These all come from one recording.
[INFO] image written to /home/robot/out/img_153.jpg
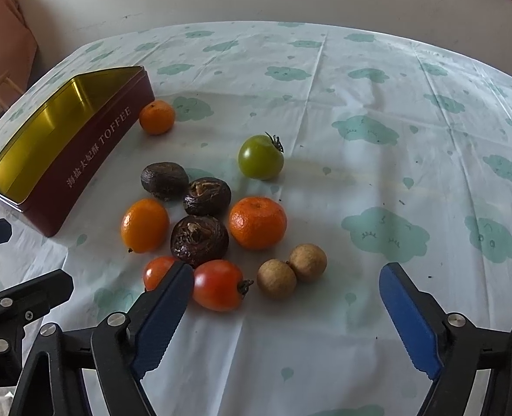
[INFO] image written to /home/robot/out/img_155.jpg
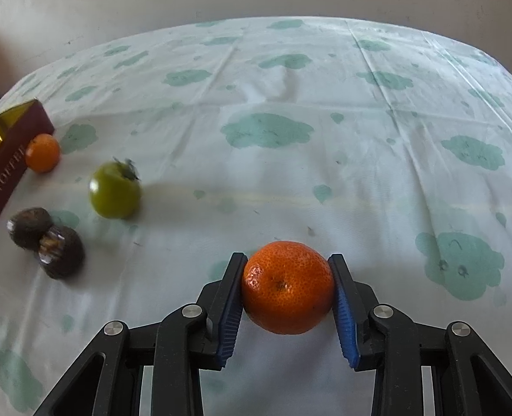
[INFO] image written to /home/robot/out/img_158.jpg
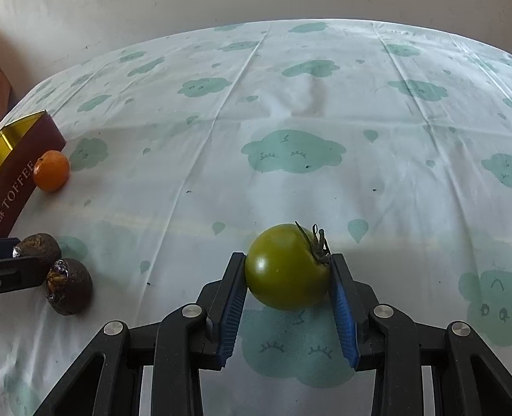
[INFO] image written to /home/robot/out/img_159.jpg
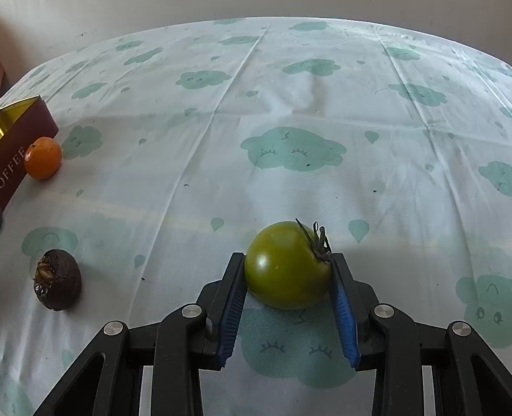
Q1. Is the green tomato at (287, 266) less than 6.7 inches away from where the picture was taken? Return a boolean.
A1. True

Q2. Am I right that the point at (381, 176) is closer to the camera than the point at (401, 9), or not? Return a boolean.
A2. True

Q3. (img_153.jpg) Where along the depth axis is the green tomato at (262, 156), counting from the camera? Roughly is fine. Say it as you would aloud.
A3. Eight inches.

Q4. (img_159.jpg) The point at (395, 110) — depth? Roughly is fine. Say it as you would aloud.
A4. Eight inches.

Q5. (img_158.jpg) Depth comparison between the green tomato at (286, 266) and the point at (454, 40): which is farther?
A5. The point at (454, 40).

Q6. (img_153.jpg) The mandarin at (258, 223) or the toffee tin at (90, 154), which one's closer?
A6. The mandarin.

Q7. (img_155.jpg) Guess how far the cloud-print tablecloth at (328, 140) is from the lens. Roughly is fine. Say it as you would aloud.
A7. Eight inches.

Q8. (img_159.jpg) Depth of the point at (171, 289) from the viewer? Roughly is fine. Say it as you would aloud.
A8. Five inches.

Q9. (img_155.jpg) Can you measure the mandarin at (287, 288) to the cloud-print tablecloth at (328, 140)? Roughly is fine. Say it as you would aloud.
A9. Five inches.

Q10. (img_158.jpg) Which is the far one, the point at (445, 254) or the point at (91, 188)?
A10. The point at (91, 188).

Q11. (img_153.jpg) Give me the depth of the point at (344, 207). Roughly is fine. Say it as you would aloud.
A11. Eight inches.

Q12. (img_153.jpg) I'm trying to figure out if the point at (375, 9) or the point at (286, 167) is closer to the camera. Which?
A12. The point at (286, 167).

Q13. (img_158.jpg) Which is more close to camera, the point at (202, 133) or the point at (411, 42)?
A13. The point at (202, 133).

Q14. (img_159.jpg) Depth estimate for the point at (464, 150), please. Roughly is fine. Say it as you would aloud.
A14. Seven inches.

